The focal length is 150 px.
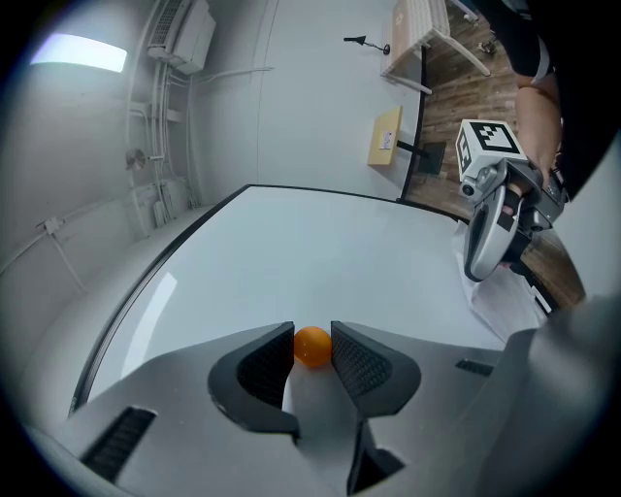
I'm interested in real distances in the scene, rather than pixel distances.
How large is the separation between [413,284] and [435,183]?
2.025 m

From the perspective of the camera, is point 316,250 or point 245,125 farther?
point 245,125

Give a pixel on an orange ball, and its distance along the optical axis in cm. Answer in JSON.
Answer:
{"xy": [310, 347], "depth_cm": 10.1}

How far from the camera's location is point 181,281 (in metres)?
0.129

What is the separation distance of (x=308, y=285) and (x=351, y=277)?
0.054 metres

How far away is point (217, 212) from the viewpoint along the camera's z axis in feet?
0.898

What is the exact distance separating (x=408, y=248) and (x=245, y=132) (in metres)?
2.173

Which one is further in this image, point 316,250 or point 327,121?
point 327,121

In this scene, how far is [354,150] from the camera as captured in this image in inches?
65.05

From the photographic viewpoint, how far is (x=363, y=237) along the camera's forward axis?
247 millimetres

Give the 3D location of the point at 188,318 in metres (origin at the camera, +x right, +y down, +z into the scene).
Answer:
(-0.106, 0.062, 0.100)

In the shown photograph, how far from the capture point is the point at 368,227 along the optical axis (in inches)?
11.17

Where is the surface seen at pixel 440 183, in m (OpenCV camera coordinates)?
(1.536, -0.765, 1.309)

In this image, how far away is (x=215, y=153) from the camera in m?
1.584

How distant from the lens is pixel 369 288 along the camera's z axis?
153 mm

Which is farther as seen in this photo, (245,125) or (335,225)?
(245,125)

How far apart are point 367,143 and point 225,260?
2.161m

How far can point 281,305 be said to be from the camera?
12.8 centimetres
